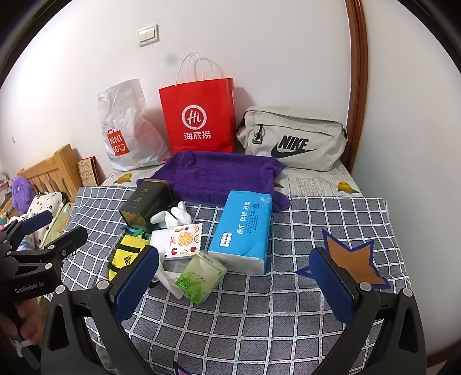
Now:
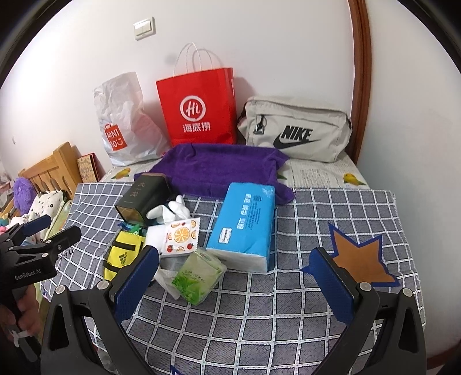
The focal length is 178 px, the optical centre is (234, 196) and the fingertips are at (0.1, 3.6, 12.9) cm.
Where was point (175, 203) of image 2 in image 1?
[178, 209]
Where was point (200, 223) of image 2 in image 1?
[202, 228]
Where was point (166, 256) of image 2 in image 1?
[170, 258]
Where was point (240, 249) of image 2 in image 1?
[239, 253]
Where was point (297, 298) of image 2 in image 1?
[292, 298]
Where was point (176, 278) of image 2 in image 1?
[179, 279]
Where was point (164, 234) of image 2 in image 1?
[168, 238]
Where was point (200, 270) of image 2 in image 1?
[202, 271]
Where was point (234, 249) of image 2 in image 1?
[234, 252]
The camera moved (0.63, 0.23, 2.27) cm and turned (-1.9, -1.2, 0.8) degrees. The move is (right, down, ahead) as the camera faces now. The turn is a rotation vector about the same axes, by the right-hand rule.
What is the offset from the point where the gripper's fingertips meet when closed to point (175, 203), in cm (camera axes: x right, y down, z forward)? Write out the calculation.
In image 1: (178, 209)
Lens distortion: small
Without the rotation = (178, 209) rotated by (1.9, 1.2, -0.8) degrees = (182, 204)
Parallax in x = 182 - 175 = 7 px, too small to triangulate
Estimated depth ≈ 35.6 cm
Right of the camera ≈ -12.1 cm
Down from the camera ≈ 1.5 cm
From the fingertips = (right, down, depth) - fingertips = (-12.1, 1.5, 35.6) - (0.1, 3.6, 12.9) = (-12.2, -2.1, 22.7) cm
Between the fingers? no
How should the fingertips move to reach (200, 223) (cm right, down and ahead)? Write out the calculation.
In image 1: (202, 228)
Lens distortion: small
Without the rotation = (202, 228) rotated by (1.9, 1.2, -0.8) degrees = (206, 222)
Parallax in x = 206 - 200 = 6 px, too small to triangulate
Estimated depth ≈ 35.0 cm
Right of the camera = (x - centre x) · depth / focal length = (200 - 234) · 35.0 / 178 = -6.7 cm
Down from the camera = (y - centre y) · depth / focal length = (223 - 196) · 35.0 / 178 = 5.3 cm
From the fingertips = (right, down, depth) - fingertips = (-6.7, 5.3, 35.0) - (0.1, 3.6, 12.9) = (-6.8, 1.7, 22.1) cm
Between the fingers? no
